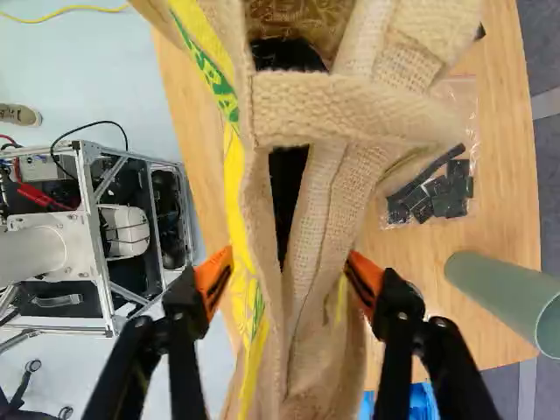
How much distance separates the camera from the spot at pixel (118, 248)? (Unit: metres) Maybe 0.669 m.
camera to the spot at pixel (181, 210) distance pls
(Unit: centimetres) 100.9 cm, roughly.
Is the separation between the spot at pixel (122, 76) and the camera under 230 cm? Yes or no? yes
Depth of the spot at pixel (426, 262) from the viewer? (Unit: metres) Roughly 0.368 m from the viewpoint.
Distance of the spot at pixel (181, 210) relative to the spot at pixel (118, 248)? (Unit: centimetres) Looks like 36.8 cm.
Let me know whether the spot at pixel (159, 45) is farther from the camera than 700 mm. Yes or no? no
